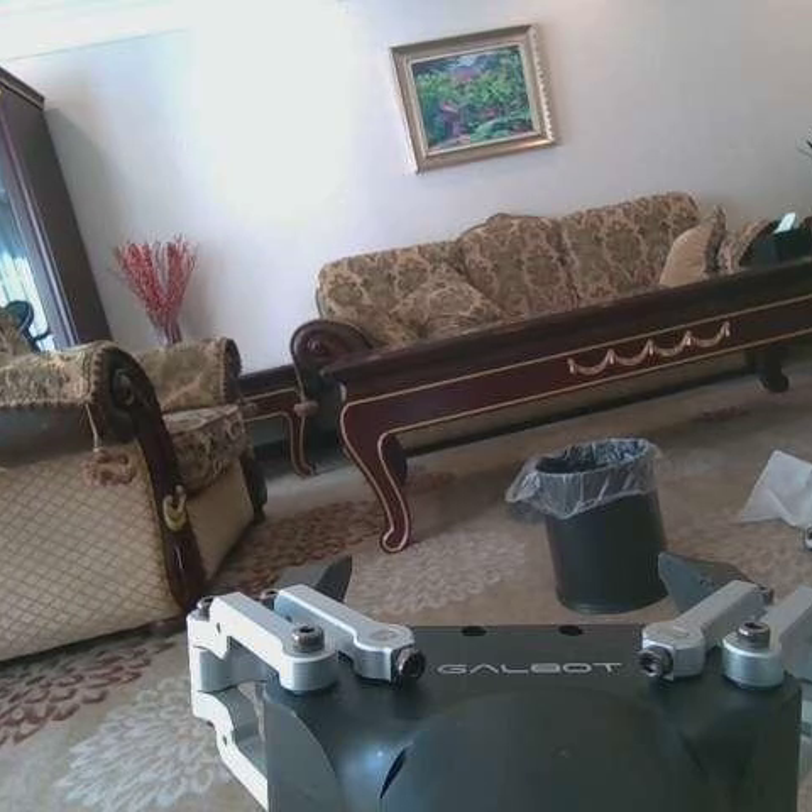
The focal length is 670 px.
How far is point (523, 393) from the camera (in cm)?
172.0
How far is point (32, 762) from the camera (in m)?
1.103
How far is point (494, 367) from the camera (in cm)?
172.1
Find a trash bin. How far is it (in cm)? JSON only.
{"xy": [592, 489], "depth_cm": 113.9}
